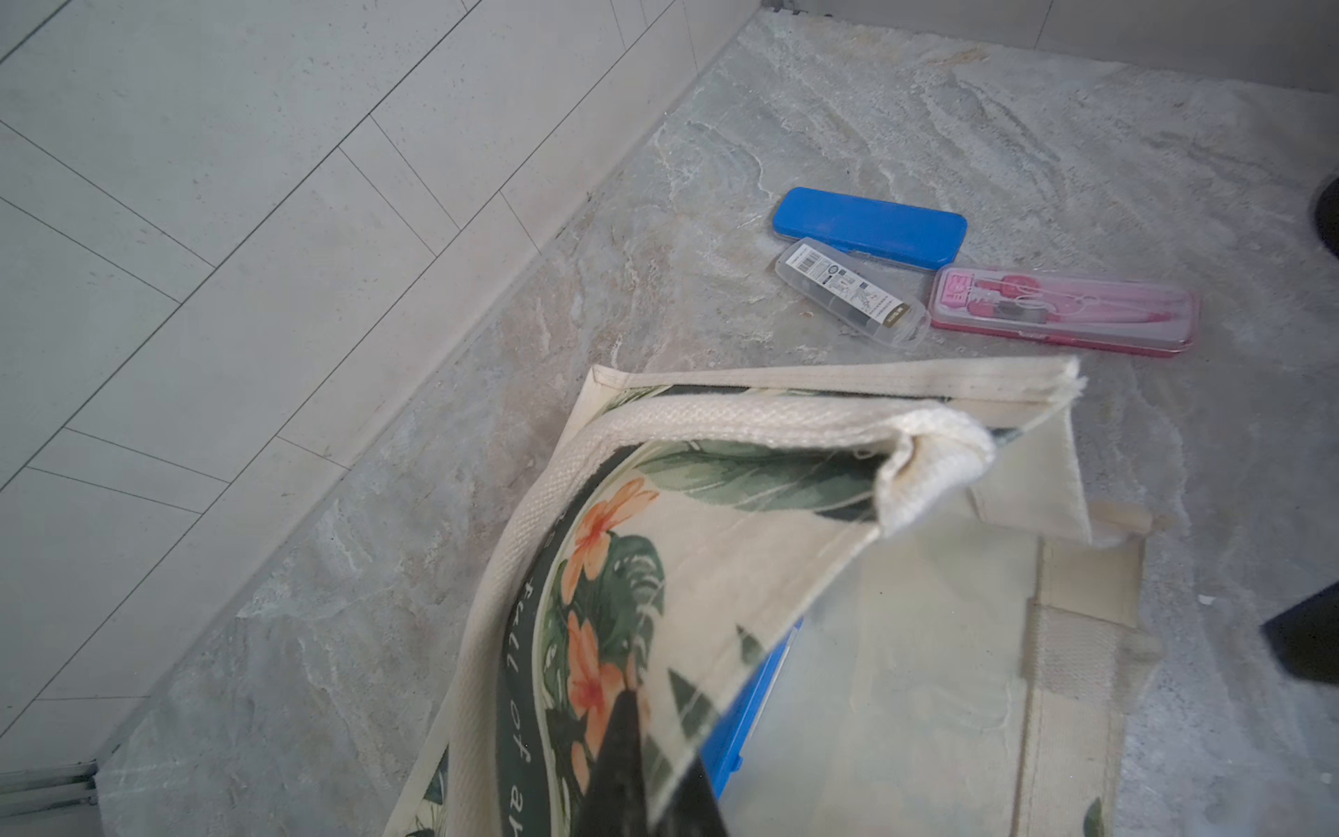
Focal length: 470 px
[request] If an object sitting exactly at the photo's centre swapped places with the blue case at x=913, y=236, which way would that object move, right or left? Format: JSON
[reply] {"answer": "right"}
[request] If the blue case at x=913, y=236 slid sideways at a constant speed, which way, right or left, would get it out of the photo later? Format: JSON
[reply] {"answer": "left"}
